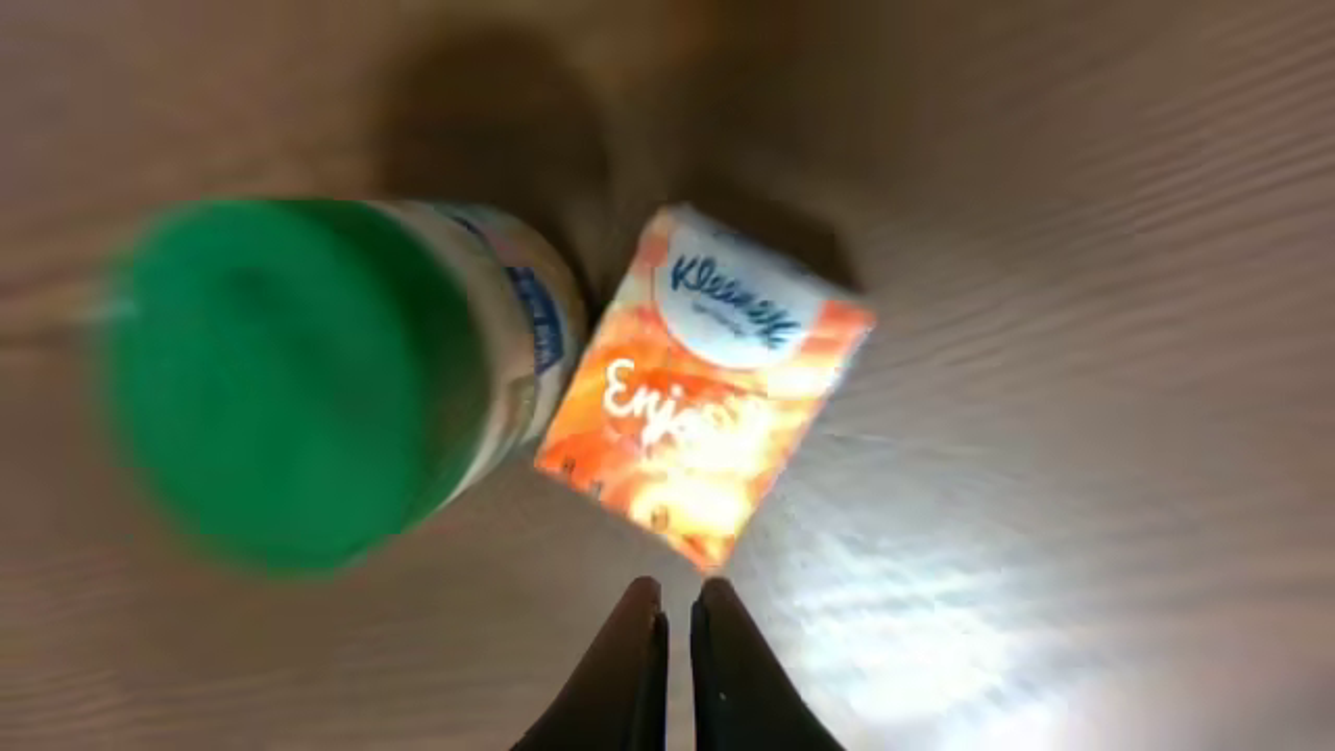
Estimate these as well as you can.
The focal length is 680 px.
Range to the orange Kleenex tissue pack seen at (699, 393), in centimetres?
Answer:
I'd estimate 14.7 centimetres.
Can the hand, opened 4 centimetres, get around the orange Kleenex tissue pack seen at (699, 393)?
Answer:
No.
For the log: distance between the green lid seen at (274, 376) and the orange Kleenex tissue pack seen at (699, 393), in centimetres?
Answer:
About 8.0 centimetres, straight-line.
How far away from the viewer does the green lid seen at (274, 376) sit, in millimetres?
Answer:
That's 107 millimetres.
